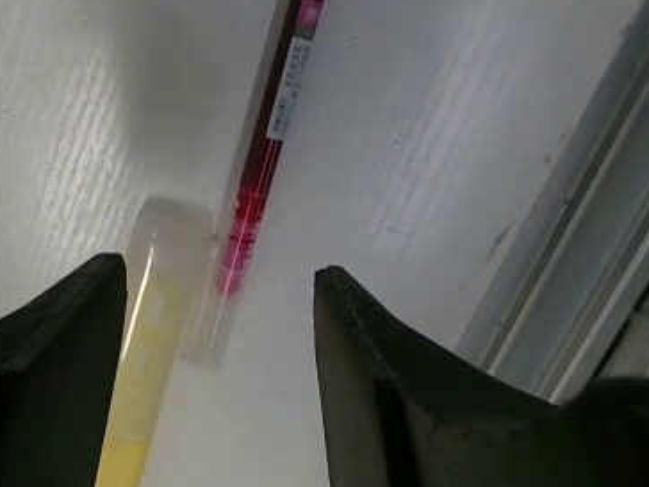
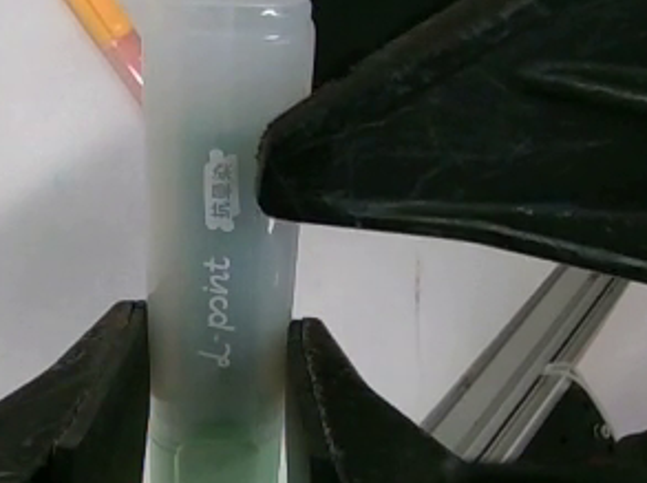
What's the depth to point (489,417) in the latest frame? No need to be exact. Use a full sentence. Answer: By my estimate, point (489,417) in the latest frame is 0.62 m from the camera.
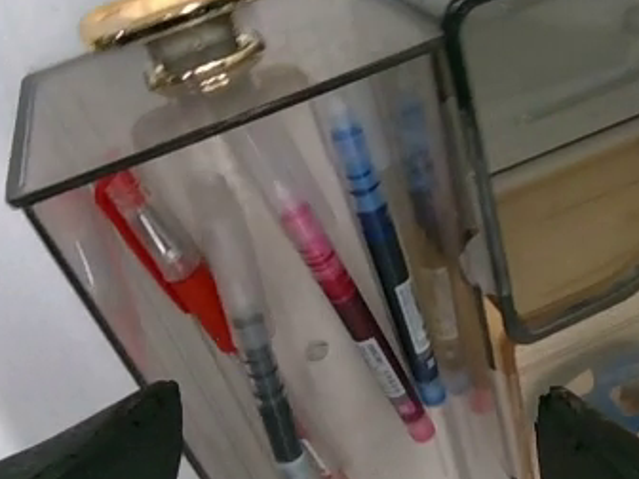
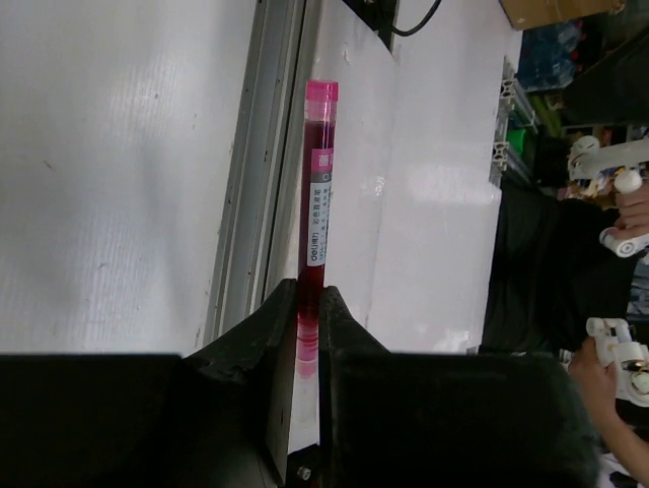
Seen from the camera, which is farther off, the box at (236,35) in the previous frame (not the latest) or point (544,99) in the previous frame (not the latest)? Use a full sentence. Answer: Ranking the box at (236,35) in the previous frame (not the latest) and point (544,99) in the previous frame (not the latest) by depth, the farther comes out as point (544,99) in the previous frame (not the latest).
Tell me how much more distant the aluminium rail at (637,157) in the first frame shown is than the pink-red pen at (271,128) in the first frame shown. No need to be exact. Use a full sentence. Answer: Seen from the camera, the aluminium rail at (637,157) in the first frame shown lies further off than the pink-red pen at (271,128) in the first frame shown by about 0.03 m.
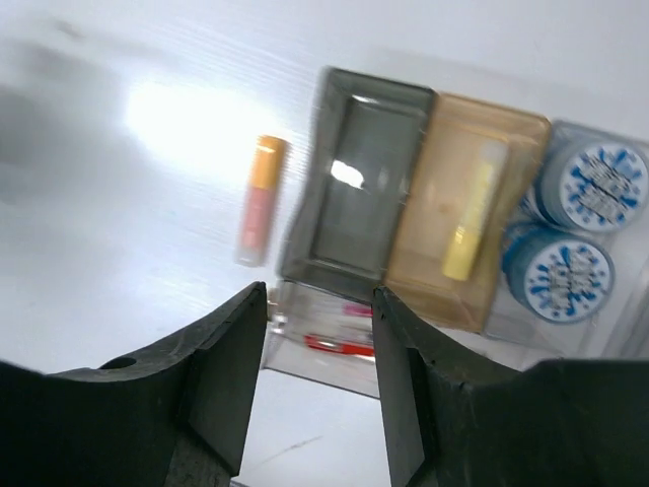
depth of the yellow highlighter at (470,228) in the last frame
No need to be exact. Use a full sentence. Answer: The yellow highlighter at (470,228) in the last frame sits 0.33 m from the camera.
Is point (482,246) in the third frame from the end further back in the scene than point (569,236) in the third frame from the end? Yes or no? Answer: no
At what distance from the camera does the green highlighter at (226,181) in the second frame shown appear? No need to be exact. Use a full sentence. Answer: The distance from the camera to the green highlighter at (226,181) in the second frame shown is 0.12 m.
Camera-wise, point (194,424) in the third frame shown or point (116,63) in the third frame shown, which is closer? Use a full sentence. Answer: Of the two, point (194,424) in the third frame shown and point (116,63) in the third frame shown, the one nearest the camera is point (116,63) in the third frame shown.
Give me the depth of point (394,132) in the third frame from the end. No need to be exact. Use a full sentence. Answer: Along the camera's viewing axis, point (394,132) in the third frame from the end is 0.20 m out.
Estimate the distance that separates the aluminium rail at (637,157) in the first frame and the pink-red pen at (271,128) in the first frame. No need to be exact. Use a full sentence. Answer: distance from the aluminium rail at (637,157) in the first frame to the pink-red pen at (271,128) in the first frame is roughly 0.12 m
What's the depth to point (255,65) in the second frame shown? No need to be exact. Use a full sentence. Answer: From where the picture was taken, point (255,65) in the second frame shown is about 0.12 m away.
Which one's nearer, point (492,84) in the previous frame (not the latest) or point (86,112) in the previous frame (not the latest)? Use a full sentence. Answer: Between point (492,84) in the previous frame (not the latest) and point (86,112) in the previous frame (not the latest), the lens is nearest to point (86,112) in the previous frame (not the latest).
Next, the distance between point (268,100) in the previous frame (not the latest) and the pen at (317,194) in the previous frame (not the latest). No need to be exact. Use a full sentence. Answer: Point (268,100) in the previous frame (not the latest) and the pen at (317,194) in the previous frame (not the latest) are 0.21 m apart.
